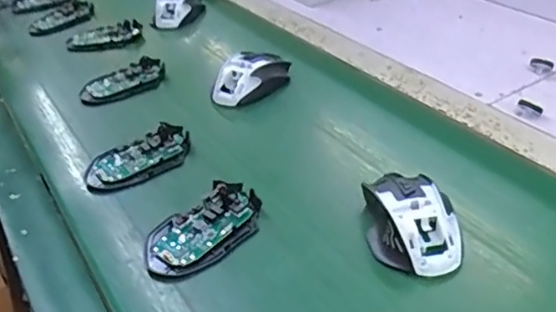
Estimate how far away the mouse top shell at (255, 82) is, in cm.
72.0
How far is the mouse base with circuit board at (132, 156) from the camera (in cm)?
60.7
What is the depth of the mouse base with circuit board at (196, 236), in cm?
50.7
